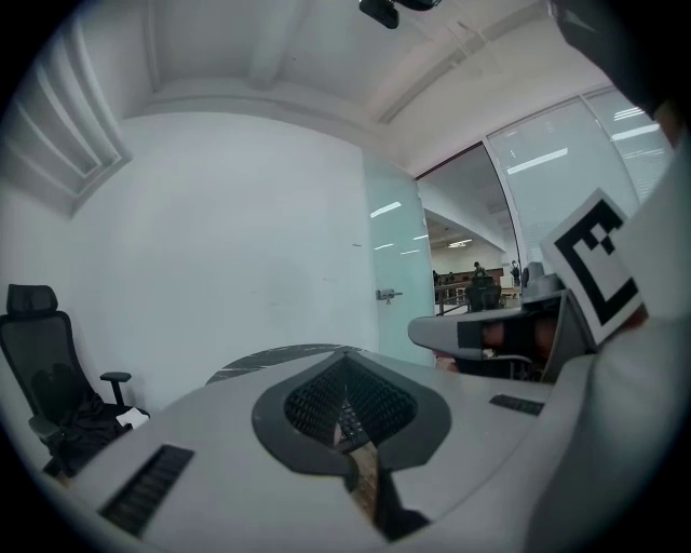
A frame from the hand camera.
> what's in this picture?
a fisheye view of a white-walled office room, with a grey gripper with black mesh fingers in the foreground.
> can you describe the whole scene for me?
it's an office room with plain white walls and frosted glass panels, seen over a grey gripper with dark ridged fingers. a black mesh office chair sits on the left, and a black and white square marker is on the right. past the glass door there's a bigger work area with ceiling lights on.
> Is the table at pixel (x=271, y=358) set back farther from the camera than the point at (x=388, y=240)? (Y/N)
N.
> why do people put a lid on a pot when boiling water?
it traps the heat so the water boils faster.
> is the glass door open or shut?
it's open
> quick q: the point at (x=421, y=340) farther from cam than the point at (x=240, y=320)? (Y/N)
N.
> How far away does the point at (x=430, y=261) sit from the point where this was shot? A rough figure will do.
Roughly 1661 millimetres from the viewpoint.
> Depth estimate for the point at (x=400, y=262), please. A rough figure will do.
Around 1441 millimetres.
